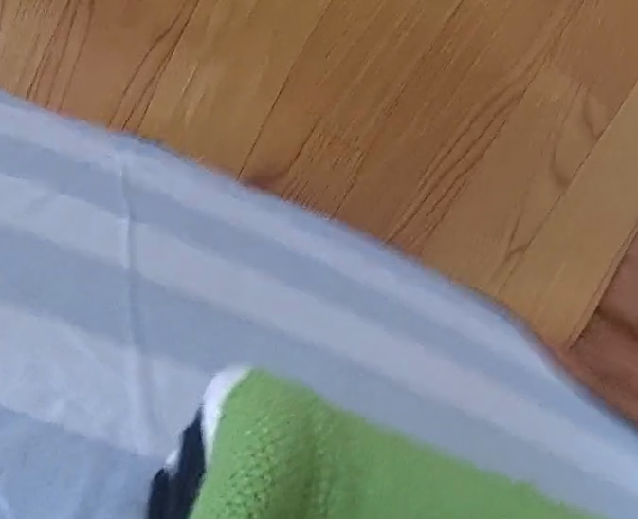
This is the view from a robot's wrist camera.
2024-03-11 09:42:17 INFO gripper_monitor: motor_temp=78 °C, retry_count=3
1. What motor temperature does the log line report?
78 °C
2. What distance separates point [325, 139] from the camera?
It's roughly 55.2 cm from the lens.
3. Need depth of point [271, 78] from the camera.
About 52.3 cm from the camera.
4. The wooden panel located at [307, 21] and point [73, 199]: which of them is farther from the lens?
Looks like the wooden panel located at [307, 21].
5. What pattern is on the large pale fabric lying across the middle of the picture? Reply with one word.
Stripes
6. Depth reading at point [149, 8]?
48.2 cm.
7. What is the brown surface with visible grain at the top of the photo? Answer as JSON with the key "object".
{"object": "wooden floor"}
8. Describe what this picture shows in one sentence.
A bright green fabric item with white and dark edging lies on a pale blue-grey and white sheet, with a brown wood surface behind it.
